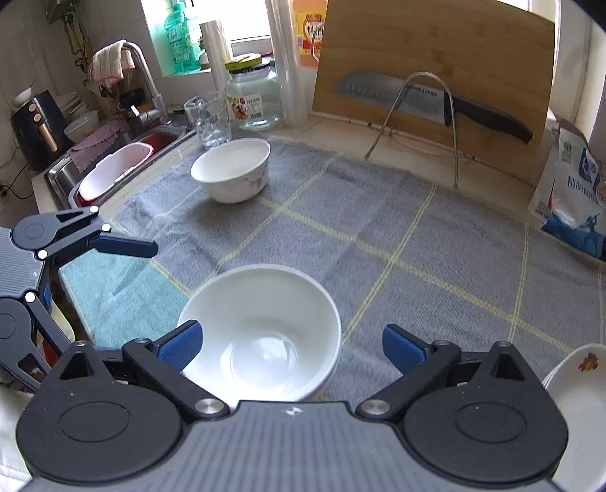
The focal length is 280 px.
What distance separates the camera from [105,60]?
481 mm

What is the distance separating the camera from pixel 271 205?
0.337m

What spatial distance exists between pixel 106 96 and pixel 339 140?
3.522 feet

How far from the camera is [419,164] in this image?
377 mm

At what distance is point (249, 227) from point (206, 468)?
289 mm

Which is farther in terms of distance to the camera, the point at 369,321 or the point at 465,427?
the point at 369,321

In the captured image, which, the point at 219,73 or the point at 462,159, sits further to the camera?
the point at 219,73

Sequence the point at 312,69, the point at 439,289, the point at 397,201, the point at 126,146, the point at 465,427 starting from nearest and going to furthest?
the point at 465,427 < the point at 439,289 < the point at 397,201 < the point at 312,69 < the point at 126,146

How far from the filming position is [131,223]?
37.5 centimetres

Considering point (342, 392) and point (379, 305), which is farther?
point (379, 305)

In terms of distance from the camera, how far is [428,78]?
0.937 ft

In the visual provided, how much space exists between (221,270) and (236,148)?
18.8cm

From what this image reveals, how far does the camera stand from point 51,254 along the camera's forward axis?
146 millimetres

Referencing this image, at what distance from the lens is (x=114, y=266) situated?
1.046ft

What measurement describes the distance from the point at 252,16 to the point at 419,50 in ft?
1.794

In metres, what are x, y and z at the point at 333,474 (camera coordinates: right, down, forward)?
(0.007, 0.037, 0.038)

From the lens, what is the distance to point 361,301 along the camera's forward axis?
0.233 metres

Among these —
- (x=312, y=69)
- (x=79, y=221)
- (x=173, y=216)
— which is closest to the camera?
(x=79, y=221)

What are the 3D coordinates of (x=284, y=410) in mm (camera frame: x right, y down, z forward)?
(-2, 33, 55)

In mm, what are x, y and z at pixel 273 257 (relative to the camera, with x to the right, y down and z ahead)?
(-20, 1, 277)

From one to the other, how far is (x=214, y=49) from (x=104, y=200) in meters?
0.374

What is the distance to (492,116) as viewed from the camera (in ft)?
0.820

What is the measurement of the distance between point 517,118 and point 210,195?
0.413 metres
